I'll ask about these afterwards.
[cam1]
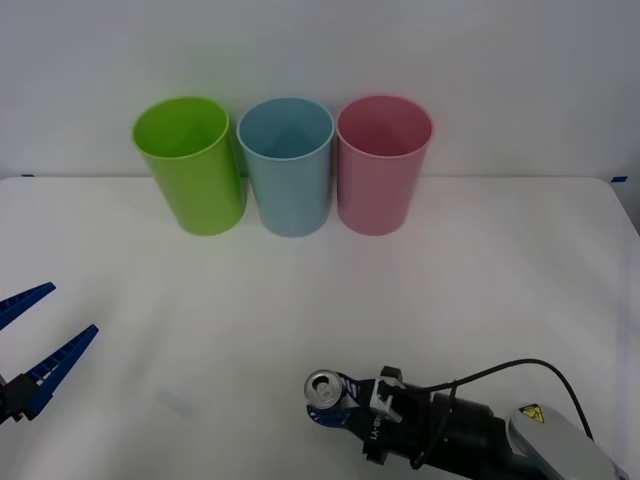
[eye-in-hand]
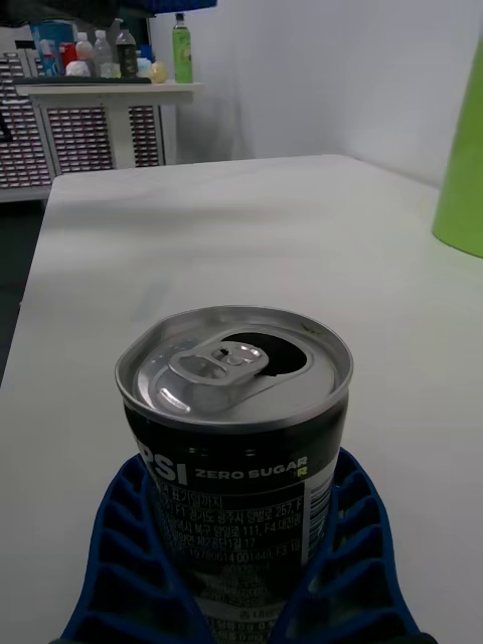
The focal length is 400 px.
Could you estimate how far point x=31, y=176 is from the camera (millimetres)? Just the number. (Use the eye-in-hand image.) 2944
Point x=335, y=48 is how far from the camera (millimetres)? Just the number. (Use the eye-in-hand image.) 842
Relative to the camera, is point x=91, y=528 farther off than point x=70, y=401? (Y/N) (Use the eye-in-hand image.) N
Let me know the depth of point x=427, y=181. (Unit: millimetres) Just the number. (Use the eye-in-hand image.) 673
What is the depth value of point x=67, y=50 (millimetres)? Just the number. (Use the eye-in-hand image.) 1528
